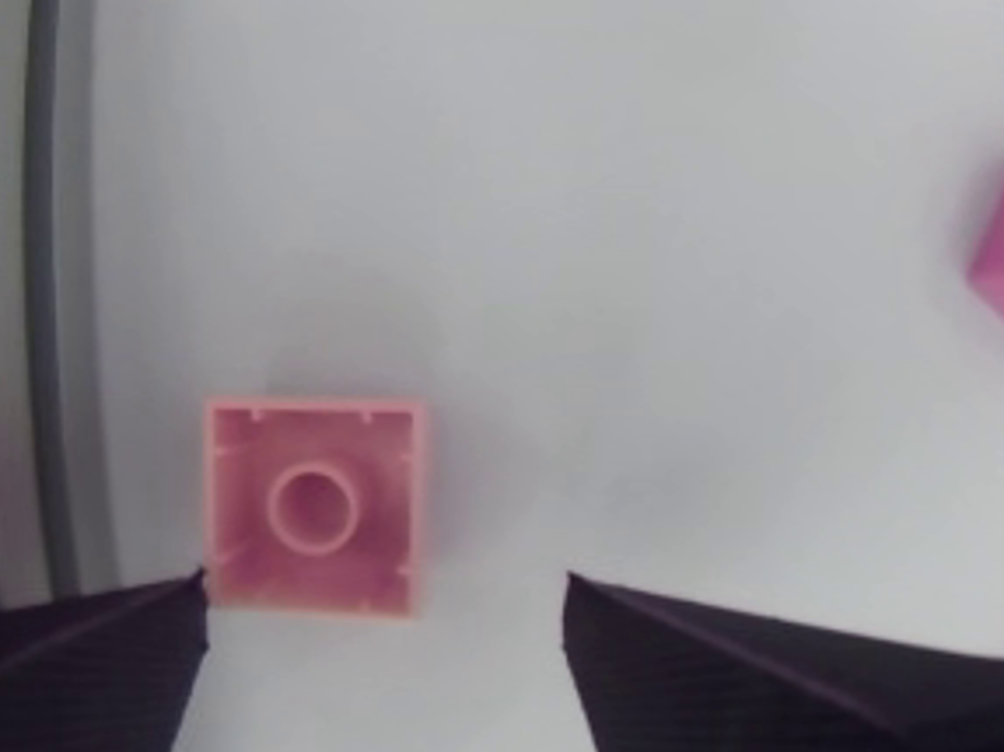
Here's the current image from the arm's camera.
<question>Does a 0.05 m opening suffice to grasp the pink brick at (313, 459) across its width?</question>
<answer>Yes</answer>
